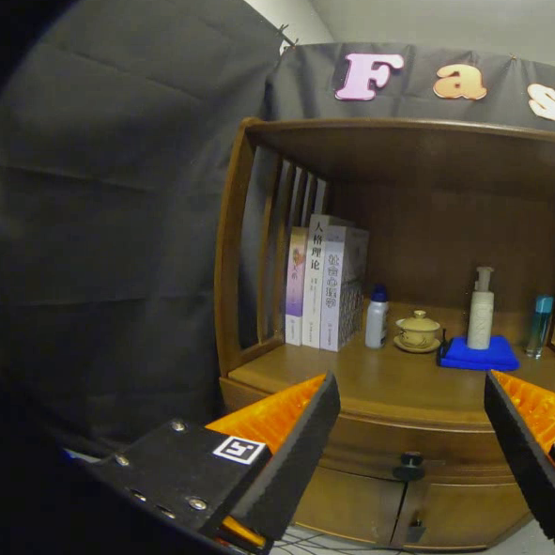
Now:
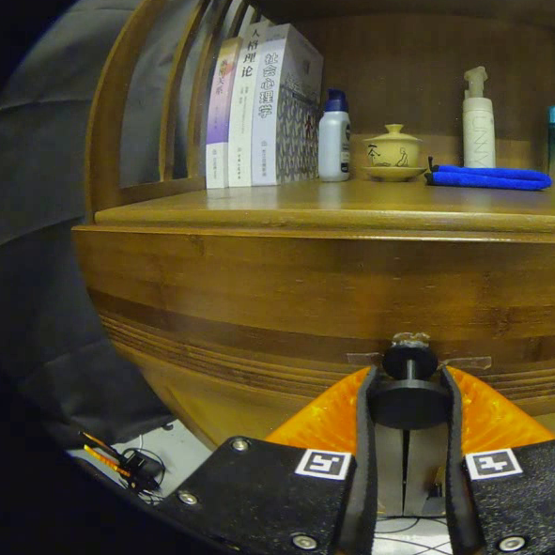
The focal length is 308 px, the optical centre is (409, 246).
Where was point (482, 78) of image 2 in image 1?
[489, 272]
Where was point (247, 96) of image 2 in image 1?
[316, 286]
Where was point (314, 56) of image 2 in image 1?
[362, 238]
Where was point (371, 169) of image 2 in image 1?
[400, 345]
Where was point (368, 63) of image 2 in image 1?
[406, 240]
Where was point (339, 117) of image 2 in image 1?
[382, 307]
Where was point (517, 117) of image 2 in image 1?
[520, 289]
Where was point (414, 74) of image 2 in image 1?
[441, 253]
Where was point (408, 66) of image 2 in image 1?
[437, 245]
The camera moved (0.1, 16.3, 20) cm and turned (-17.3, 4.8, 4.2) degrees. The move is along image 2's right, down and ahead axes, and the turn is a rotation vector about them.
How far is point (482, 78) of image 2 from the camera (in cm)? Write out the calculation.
Same point in image 1: (489, 272)
Lens distortion: too large to triangulate
Depth by eye ≈ 41.5 cm
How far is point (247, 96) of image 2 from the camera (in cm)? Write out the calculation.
Same point in image 1: (316, 286)
Lens distortion: too large to triangulate
Depth by eye ≈ 32.5 cm
